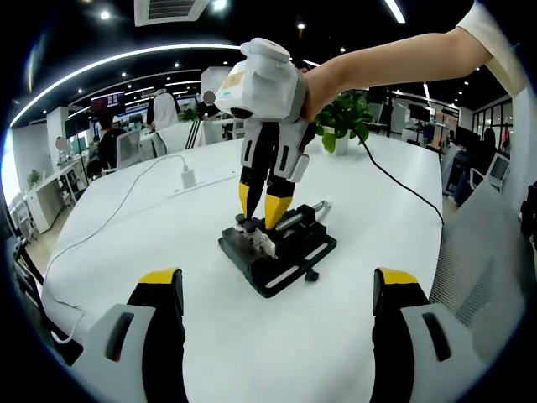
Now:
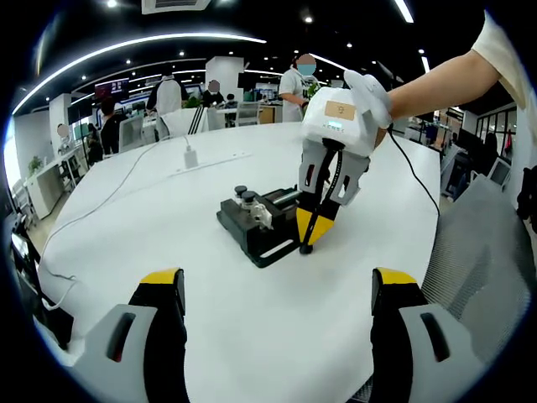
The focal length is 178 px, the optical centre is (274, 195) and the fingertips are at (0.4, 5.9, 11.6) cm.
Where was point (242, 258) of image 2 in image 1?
[247, 288]
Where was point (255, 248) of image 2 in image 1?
[260, 280]
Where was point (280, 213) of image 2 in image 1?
[283, 241]
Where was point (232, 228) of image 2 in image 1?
[235, 258]
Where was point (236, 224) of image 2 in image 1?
[239, 256]
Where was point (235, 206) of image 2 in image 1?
[237, 235]
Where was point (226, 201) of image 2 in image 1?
[227, 230]
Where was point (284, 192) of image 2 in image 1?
[287, 216]
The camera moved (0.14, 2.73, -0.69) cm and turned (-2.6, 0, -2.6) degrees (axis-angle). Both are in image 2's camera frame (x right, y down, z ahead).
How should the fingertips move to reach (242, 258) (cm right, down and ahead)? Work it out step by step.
In image 1: (247, 288)
Lens distortion: too large to triangulate
Depth ≈ 22.0 cm
Right of the camera ≈ -4.1 cm
Down from the camera ≈ 8.2 cm
Offset = (right, down, depth) − fingertips = (-4.1, 8.2, 22.0) − (0.4, 5.9, 11.6) = (-4.5, 2.3, 10.4) cm
Is that point where the fingertips would close? no
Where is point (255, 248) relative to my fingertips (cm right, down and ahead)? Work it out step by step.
In image 1: (260, 280)
Lens distortion: too large to triangulate
Depth ≈ 22.4 cm
Right of the camera ≈ -2.5 cm
Down from the camera ≈ 6.9 cm
Offset = (right, down, depth) − fingertips = (-2.5, 6.9, 22.4) − (0.4, 5.9, 11.6) = (-2.9, 1.0, 10.8) cm
Is that point where the fingertips would close? no
